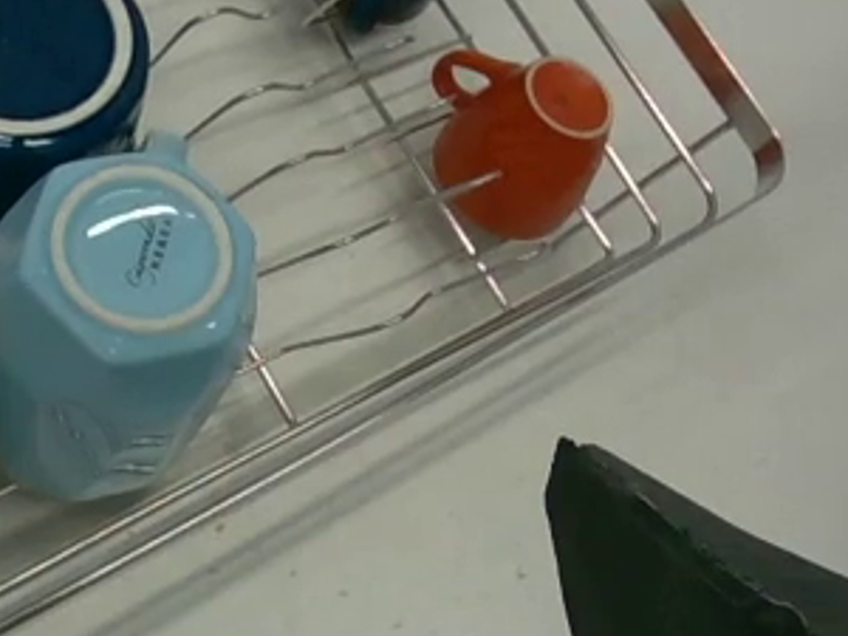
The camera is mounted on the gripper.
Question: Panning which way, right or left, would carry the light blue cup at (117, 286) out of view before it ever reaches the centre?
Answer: Right.

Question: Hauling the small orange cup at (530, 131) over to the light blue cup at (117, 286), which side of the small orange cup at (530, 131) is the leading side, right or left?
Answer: Left.

